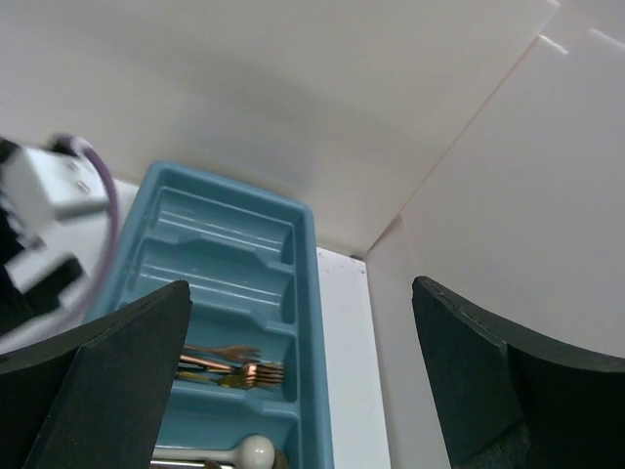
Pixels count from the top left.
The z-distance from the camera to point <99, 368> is 9 centimeters.
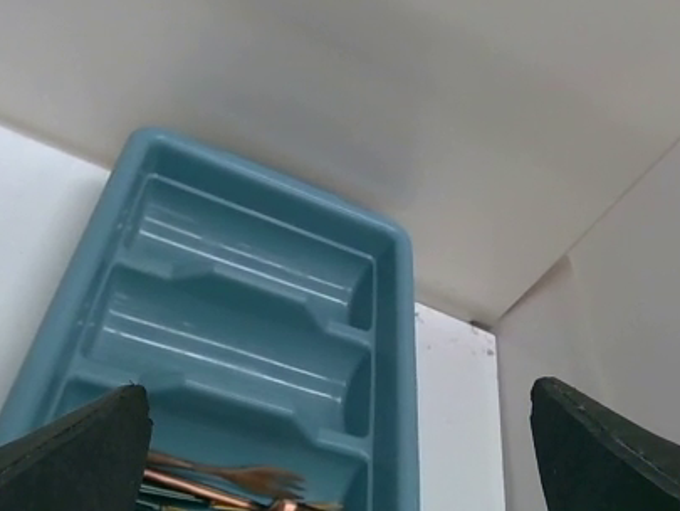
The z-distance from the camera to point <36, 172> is 67 centimeters.
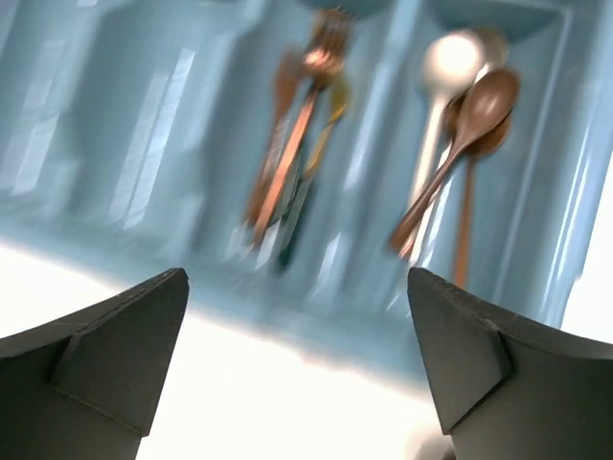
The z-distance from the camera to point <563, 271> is 21 centimeters.
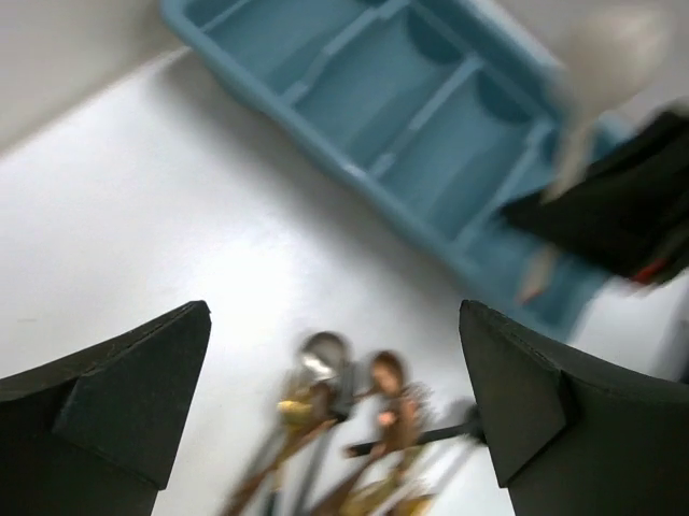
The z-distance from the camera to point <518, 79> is 52 centimeters.
